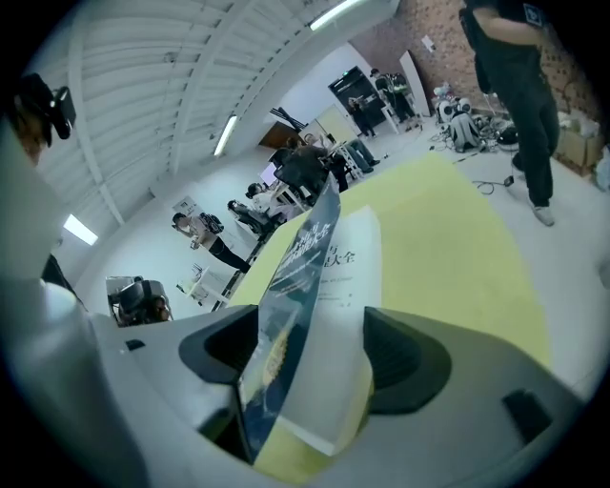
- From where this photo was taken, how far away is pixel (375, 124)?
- 5701mm
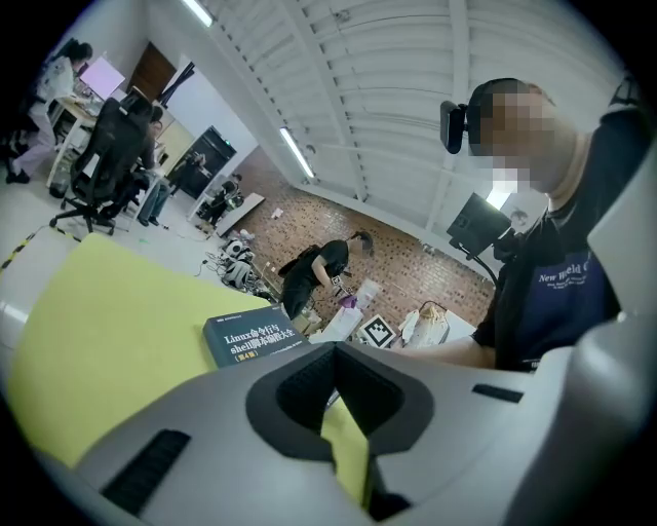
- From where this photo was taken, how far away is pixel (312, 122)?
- 2139mm
